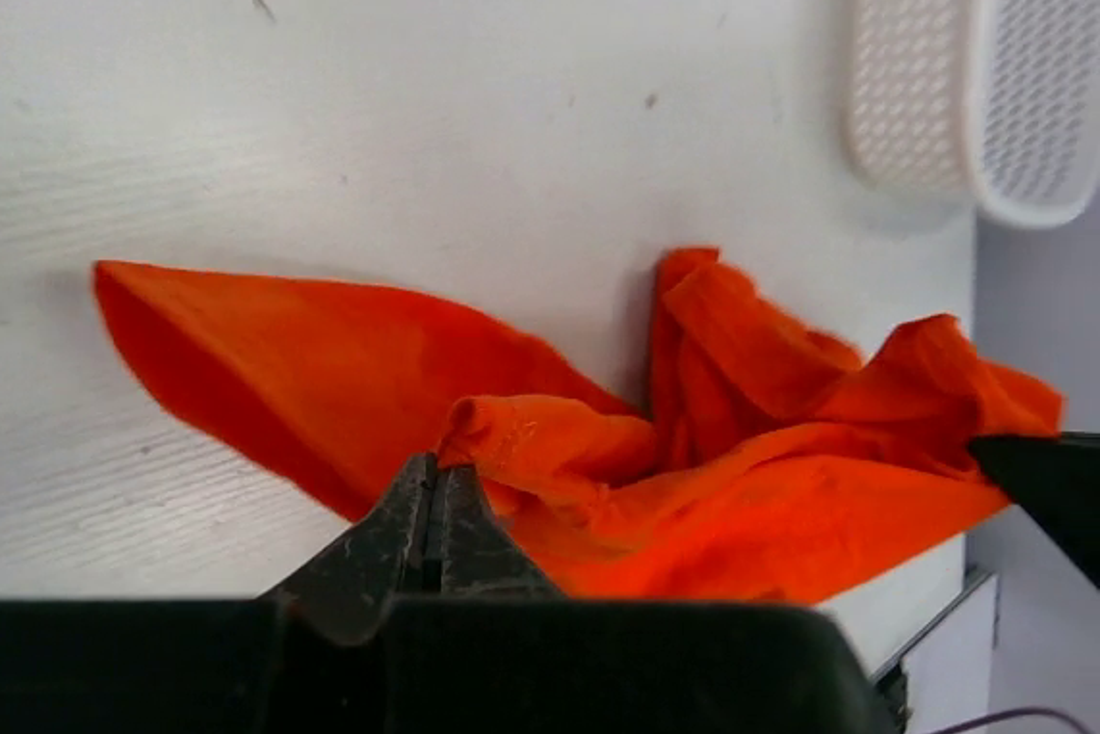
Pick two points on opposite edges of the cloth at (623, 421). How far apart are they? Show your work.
Actual size: about 34.9 cm
Opposite edges: (168, 409), (1050, 433)
Apparent size = sqrt((1050 - 168)^2 + (433 - 409)^2) = 882 px
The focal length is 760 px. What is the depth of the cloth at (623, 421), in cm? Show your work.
Depth = focal length * actual size / apparent size = 760 * 34.9 / 882 = 30.1 cm
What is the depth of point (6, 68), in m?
0.226
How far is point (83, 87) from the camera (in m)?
0.239
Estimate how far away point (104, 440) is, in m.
0.260
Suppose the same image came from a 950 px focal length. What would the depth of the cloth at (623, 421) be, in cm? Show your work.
Depth = focal length * actual size / apparent size = 950 * 34.9 / 882 = 37.6 cm
